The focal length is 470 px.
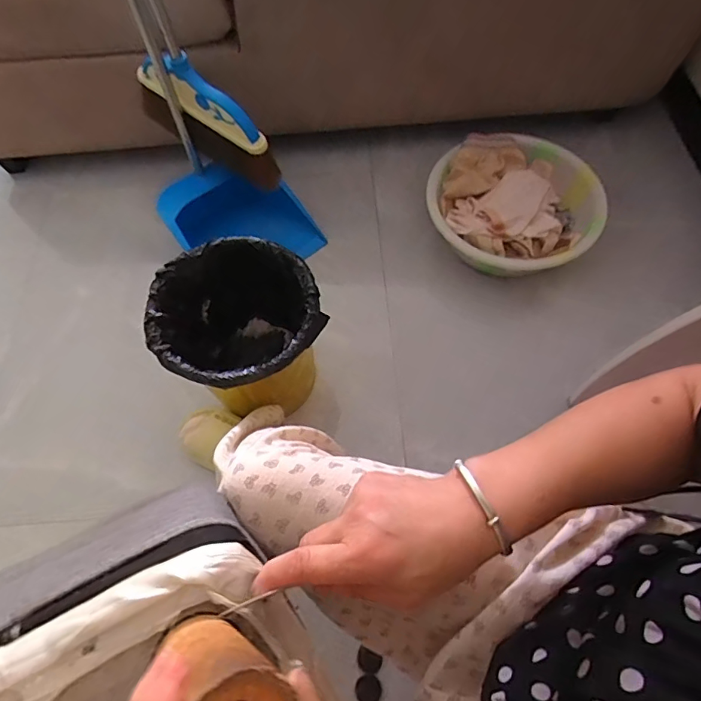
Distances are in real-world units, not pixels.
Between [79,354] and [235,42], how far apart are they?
28.92 inches

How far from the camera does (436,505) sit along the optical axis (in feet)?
0.936

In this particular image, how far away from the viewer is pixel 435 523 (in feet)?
0.904

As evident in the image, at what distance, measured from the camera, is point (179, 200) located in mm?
1025

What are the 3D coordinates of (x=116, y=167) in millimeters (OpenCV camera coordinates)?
(-569, -447, 1151)

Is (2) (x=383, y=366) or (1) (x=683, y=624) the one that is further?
(2) (x=383, y=366)

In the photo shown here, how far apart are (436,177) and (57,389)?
35.17 inches

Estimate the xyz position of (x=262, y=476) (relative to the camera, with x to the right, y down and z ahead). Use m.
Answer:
(-0.078, 0.112, 0.419)

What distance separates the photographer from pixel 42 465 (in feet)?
2.831

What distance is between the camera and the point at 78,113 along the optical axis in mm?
1055

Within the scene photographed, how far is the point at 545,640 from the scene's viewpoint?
35.9 cm

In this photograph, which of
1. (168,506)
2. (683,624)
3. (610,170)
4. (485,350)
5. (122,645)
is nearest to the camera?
(683,624)

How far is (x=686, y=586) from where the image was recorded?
251 millimetres

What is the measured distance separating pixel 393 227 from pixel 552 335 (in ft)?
1.468

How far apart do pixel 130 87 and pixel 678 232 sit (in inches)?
47.70

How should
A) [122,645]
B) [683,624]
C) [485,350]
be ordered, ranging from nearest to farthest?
1. [683,624]
2. [122,645]
3. [485,350]

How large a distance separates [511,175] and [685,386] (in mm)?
808

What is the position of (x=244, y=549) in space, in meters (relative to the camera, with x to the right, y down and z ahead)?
(-0.067, 0.127, 0.302)

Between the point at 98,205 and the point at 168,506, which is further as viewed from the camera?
the point at 98,205

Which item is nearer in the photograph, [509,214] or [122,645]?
[122,645]

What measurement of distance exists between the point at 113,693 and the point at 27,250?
1169 mm

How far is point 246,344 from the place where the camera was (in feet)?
2.851

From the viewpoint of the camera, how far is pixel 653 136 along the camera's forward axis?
118.9cm
